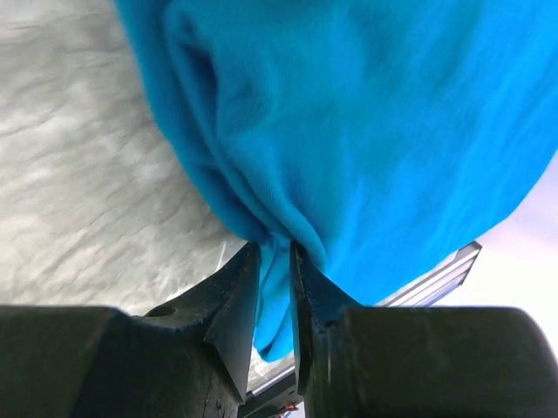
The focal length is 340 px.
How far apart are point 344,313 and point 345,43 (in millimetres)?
93

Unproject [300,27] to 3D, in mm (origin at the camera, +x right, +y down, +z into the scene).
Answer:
(4, -49, 92)

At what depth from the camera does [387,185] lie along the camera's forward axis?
0.157 metres

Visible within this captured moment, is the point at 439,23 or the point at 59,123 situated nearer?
the point at 59,123

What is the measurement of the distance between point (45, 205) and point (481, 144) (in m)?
0.190

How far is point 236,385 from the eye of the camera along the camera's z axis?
8.3 cm

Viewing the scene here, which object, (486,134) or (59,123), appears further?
(486,134)

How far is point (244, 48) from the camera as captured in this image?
0.089 meters

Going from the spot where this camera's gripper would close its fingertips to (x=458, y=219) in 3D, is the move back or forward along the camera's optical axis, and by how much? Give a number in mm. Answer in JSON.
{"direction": "forward", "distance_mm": 65}

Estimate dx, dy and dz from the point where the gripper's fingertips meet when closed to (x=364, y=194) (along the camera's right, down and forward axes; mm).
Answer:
(40, -24, 3)

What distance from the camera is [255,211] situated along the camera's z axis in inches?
4.98

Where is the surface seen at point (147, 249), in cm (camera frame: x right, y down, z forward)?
(-5.3, 1.6, 13.0)

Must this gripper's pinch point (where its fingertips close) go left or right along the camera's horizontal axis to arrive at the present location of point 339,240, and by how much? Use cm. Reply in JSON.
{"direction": "right", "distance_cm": 2.9}

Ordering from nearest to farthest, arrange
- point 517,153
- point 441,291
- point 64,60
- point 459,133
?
point 64,60 < point 459,133 < point 517,153 < point 441,291

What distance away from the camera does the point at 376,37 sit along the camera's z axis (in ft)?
0.352

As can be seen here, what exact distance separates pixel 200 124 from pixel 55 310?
7.6cm

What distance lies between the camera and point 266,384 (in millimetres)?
296

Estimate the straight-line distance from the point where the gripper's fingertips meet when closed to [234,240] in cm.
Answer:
1.8

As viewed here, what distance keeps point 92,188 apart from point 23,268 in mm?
36

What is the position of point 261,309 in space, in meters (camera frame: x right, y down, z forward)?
(-0.012, 0.050, 0.168)

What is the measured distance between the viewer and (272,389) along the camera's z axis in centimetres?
30.5

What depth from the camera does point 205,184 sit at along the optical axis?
0.118 meters

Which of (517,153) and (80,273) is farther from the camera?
(517,153)

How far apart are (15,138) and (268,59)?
0.221 ft

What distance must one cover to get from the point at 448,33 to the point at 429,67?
0.012 meters

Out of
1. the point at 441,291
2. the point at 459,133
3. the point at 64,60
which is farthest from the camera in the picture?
the point at 441,291

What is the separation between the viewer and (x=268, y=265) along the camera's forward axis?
0.154m
